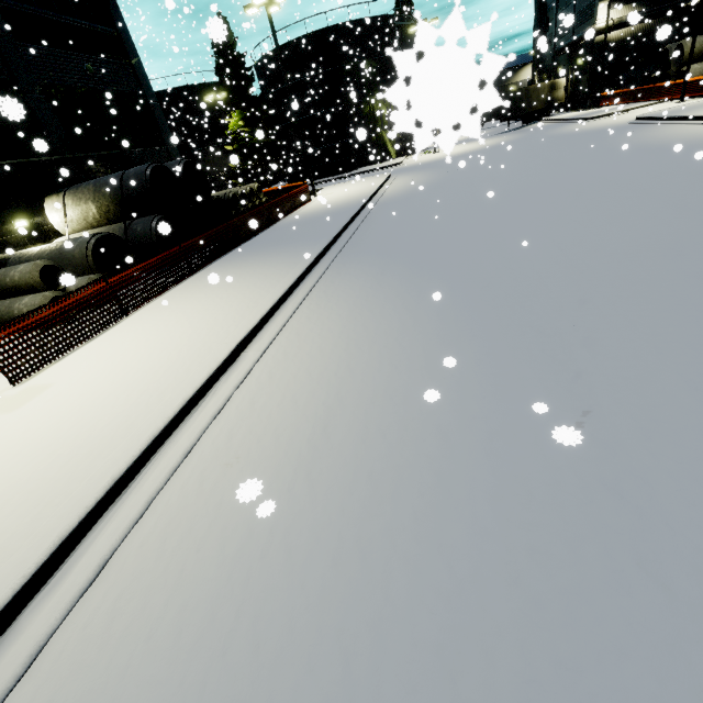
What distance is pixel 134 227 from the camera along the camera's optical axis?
13812 millimetres

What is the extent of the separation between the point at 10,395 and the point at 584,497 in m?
8.73

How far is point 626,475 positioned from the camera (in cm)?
282

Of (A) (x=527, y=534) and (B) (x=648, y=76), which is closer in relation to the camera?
(A) (x=527, y=534)

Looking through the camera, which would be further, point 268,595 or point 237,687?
point 268,595

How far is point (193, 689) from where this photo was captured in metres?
2.26

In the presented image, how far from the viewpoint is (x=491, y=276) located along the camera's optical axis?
673cm

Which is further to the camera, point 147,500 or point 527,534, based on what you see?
point 147,500

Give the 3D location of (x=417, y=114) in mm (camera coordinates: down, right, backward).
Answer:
(-339, 95, -503)

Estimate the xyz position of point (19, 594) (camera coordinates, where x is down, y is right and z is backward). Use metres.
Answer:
(2.00, -2.73, -2.88)

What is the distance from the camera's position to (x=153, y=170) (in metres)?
14.6

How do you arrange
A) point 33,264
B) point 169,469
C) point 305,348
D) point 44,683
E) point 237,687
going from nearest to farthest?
point 237,687, point 44,683, point 169,469, point 305,348, point 33,264

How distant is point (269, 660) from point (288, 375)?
11.3 ft

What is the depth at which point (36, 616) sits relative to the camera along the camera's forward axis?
2834 mm

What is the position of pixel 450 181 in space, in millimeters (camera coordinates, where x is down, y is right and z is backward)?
(-8630, 5055, -17875)

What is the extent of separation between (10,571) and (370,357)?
4249 mm

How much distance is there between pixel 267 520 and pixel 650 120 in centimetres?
2893

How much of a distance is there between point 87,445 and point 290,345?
312 cm

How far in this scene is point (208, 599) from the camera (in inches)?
107

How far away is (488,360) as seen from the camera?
449 centimetres

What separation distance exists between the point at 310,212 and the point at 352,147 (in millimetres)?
24872

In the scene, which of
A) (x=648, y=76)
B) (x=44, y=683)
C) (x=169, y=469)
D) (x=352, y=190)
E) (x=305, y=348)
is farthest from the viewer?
(x=648, y=76)

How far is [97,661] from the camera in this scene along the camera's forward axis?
252 centimetres
